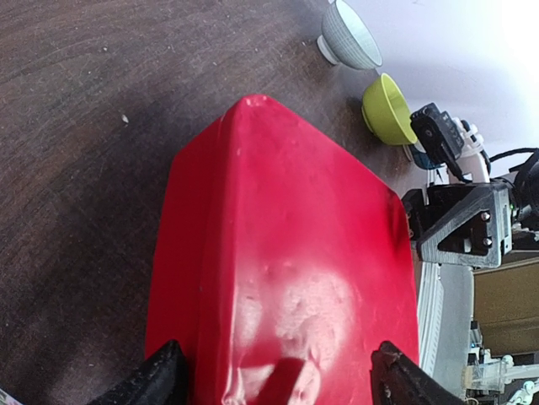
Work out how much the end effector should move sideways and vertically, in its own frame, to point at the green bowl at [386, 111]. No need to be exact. 14 cm to the right and 7 cm up.
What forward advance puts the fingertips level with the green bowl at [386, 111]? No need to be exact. 30 cm.
